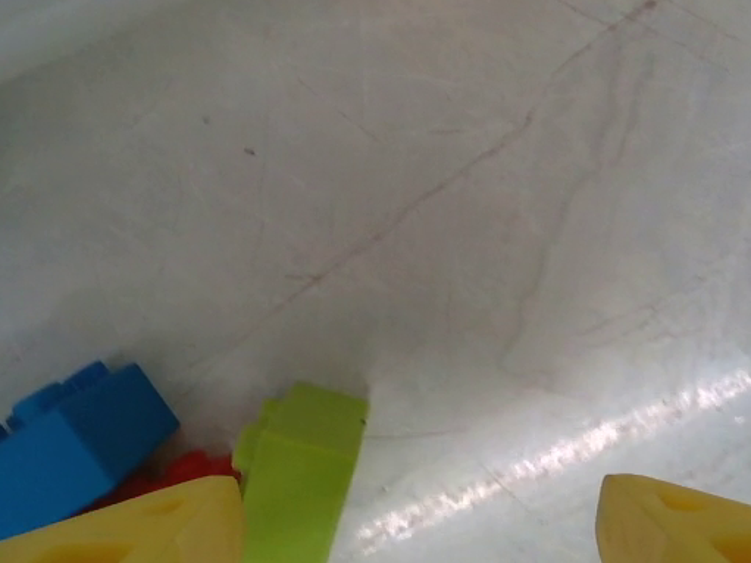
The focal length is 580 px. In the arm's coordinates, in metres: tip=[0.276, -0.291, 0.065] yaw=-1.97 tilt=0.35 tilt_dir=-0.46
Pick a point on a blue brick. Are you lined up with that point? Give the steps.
Blue brick: at (50, 449)
Going straight down, the gripper lands at: (414, 413)
Gap right in the image: about -0.070 m
Gap up in the image: about 0.003 m
Image right, in the arm's axes = (cos(yaw), sin(yaw)) = (cos(-1.97), sin(-1.97)) = (-0.389, -0.921)
Image up, in the arm's axes = (-sin(yaw), cos(yaw)) = (0.921, -0.389)
Move = gap right * image right + gap up * image up = -0.070 * (-0.389, -0.921) + 0.003 * (0.921, -0.389) = (0.030, 0.063) m
Goal = tip + move = (0.276, -0.291) + (0.030, 0.063) = (0.306, -0.228) m
Distance to move = sqrt(0.030^2 + 0.063^2) = 0.070 m
Lined up (within 0.02 m)? 0.070 >= 0.02, so no
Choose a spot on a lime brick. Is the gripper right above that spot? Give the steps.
Lime brick: at (297, 500)
Going straight down, the gripper lands at: (414, 413)
Gap right in the image: about -0.023 m
Gap up in the image: about -0.007 m
Image right, in the arm's axes = (cos(yaw), sin(yaw)) = (cos(-1.97), sin(-1.97)) = (-0.389, -0.921)
Image up, in the arm's axes = (-sin(yaw), cos(yaw)) = (0.921, -0.389)
Move = gap right * image right + gap up * image up = -0.023 * (-0.389, -0.921) + (-0.007) * (0.921, -0.389) = (0.002, 0.024) m
Goal = tip + move = (0.276, -0.291) + (0.002, 0.024) = (0.278, -0.267) m
Distance to move = sqrt(0.002^2 + 0.024^2) = 0.024 m
Lined up (within 0.02 m)? 0.024 >= 0.02, so no
